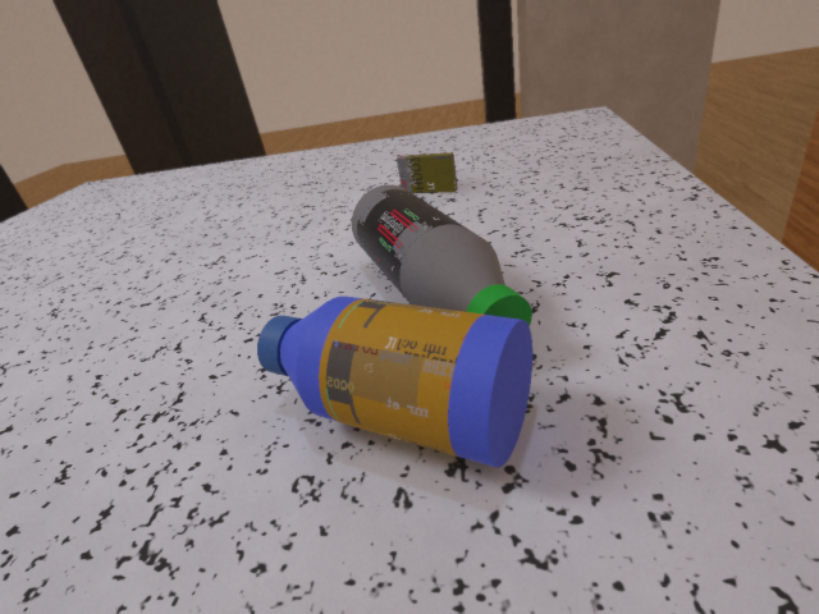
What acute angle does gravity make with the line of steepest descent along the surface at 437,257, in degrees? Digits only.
53
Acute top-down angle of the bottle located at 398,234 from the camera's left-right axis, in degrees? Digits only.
68
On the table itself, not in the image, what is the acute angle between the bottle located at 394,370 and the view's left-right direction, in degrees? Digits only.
27
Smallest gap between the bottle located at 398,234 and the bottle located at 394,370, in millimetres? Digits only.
5
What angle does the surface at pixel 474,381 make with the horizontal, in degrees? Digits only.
43
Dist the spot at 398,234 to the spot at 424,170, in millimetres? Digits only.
221
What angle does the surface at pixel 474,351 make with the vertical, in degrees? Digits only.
69
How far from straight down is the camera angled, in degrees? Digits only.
59
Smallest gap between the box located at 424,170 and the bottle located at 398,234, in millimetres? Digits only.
118
